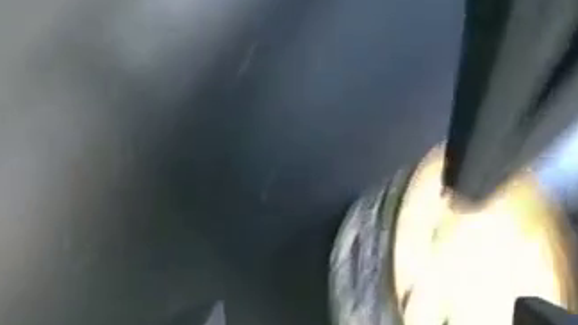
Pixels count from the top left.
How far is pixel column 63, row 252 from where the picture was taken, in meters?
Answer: 0.136 m
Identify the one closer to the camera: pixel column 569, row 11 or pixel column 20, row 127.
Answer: pixel column 569, row 11
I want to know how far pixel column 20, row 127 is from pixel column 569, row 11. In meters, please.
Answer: 0.122 m
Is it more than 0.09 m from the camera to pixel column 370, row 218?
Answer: yes
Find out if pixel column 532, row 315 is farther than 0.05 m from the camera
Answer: yes
